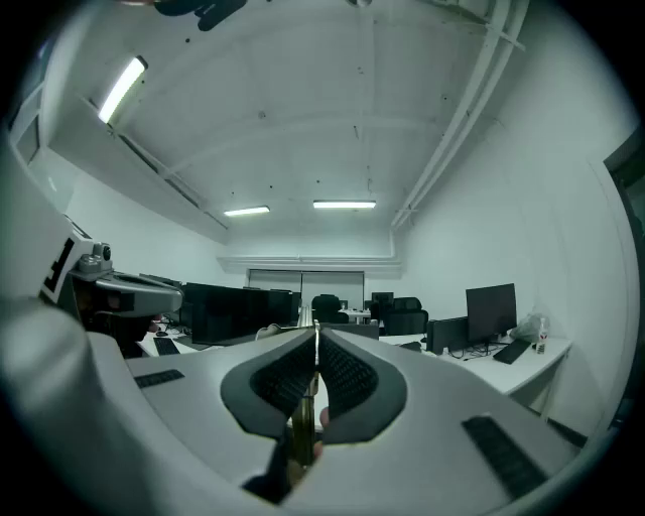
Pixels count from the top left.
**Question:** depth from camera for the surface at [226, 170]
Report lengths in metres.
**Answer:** 2.651 m

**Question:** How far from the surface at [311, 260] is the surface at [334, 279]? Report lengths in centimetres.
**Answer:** 89.5 cm

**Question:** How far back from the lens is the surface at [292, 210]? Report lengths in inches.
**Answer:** 160.0 in

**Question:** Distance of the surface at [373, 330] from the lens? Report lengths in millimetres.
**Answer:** 937 mm

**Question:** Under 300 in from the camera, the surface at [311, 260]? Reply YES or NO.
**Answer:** YES

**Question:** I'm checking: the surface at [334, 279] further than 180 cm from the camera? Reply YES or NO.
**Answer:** YES

